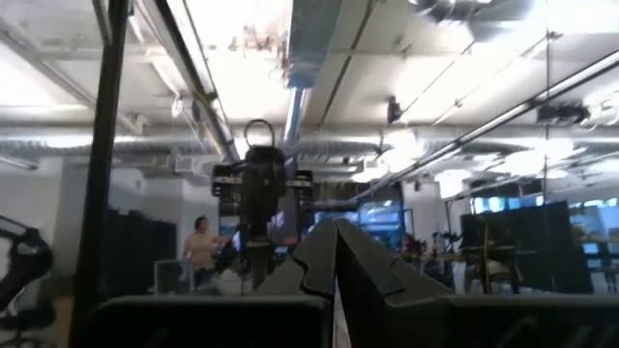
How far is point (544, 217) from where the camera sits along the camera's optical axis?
3.369 meters

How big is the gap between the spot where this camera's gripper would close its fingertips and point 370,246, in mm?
28

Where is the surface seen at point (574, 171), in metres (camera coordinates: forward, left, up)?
(4.258, -3.663, 0.060)

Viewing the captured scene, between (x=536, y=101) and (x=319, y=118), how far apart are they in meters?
2.250

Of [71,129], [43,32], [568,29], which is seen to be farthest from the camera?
[71,129]

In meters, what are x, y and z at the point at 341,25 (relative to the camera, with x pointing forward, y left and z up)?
(2.530, -0.279, 1.215)

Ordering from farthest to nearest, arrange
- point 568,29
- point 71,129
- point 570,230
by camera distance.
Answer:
1. point 71,129
2. point 570,230
3. point 568,29

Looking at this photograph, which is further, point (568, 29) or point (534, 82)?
point (534, 82)

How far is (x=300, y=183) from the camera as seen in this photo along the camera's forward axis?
0.577 meters

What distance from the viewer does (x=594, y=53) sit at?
2.761 meters

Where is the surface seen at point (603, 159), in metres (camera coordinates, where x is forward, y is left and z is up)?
(4.197, -3.984, 0.229)

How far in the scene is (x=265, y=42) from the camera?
2.637 meters

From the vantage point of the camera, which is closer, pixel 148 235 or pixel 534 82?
pixel 534 82

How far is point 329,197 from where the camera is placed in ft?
16.395

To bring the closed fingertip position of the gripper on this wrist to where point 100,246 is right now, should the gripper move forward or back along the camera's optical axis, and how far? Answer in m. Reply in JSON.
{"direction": "forward", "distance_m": 0.505}

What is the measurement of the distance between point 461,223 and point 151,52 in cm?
435.9

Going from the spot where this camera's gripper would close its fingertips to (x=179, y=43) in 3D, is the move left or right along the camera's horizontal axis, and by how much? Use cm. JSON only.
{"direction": "left", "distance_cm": 78.5}

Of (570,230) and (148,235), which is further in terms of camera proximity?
(148,235)

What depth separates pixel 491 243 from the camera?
3941 millimetres

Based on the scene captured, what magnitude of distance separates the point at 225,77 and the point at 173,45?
1.181 meters

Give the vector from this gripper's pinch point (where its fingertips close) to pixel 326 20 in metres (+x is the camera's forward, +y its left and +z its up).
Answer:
(2.034, -0.120, 1.081)

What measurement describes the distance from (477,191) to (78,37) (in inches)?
204.50

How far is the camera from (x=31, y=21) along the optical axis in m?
2.477

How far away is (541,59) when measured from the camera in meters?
2.855

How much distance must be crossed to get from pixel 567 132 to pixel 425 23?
2803mm

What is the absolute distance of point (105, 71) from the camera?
2.487ft

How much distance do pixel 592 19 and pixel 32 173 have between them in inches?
210.73
